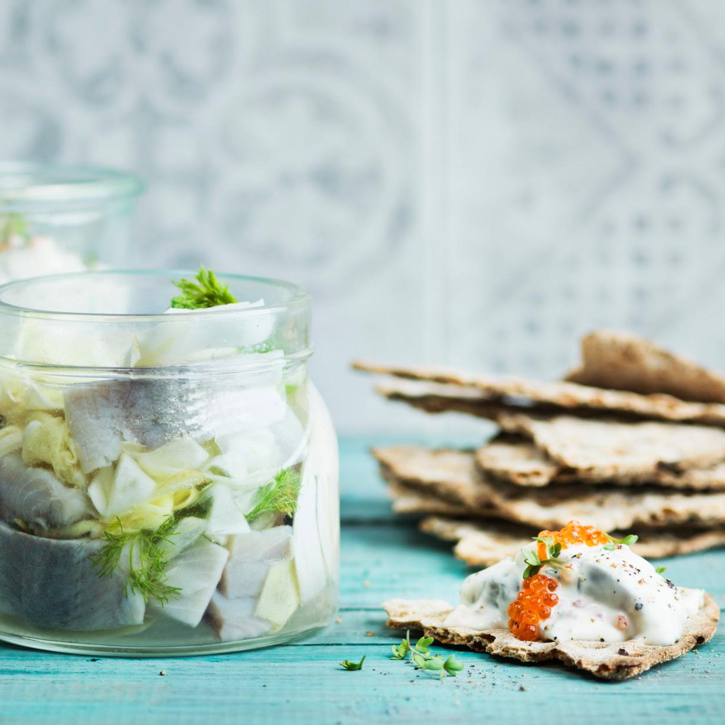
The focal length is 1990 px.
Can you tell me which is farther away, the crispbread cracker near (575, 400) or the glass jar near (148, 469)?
The crispbread cracker
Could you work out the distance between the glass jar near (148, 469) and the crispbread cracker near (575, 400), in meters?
0.17 m
